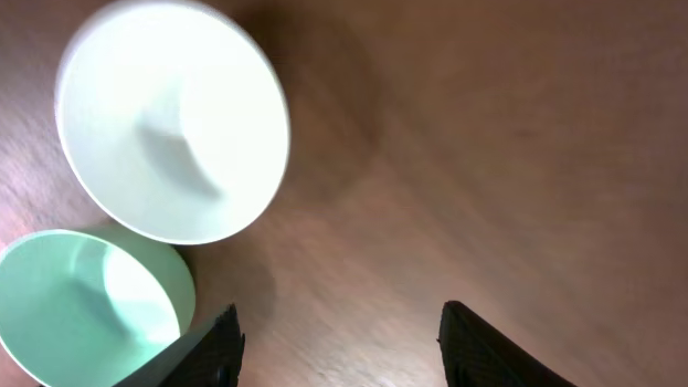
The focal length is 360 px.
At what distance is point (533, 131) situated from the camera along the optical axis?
8.23 inches

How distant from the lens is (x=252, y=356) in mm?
266

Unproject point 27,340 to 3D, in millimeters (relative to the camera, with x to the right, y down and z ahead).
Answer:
(-208, 96, 234)

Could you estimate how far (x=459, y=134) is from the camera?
0.699 feet

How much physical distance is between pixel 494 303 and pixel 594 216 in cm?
8.3

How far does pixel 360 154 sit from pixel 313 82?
0.168 feet

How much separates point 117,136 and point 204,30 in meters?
0.078

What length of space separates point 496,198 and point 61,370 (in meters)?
0.309

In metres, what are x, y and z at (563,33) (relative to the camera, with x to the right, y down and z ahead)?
(0.121, -0.088, 0.195)

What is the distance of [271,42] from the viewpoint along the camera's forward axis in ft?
0.685

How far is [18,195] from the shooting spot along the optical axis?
24.8 centimetres

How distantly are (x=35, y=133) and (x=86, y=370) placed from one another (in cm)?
16.5

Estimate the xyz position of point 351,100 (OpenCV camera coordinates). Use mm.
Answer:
(5, -55, 213)

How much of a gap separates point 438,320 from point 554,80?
0.546 ft

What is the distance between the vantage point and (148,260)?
8.55 inches

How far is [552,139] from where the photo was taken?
0.209 meters

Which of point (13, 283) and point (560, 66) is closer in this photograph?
point (560, 66)

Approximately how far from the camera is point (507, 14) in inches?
7.66

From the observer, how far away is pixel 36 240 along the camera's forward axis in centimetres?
21.3

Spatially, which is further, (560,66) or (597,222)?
(597,222)

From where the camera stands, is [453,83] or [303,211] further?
[303,211]
